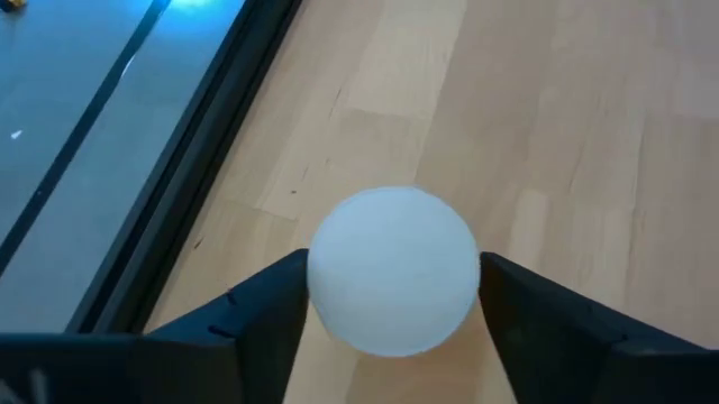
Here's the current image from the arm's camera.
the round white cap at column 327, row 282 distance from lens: 9.2 centimetres
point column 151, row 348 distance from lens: 3.9 centimetres
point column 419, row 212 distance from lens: 9.4 centimetres
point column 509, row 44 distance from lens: 19.1 centimetres
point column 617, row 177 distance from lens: 15.8 centimetres
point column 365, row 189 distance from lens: 17.4 centimetres
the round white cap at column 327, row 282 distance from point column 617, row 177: 14.1 centimetres
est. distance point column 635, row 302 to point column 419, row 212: 10.8 centimetres
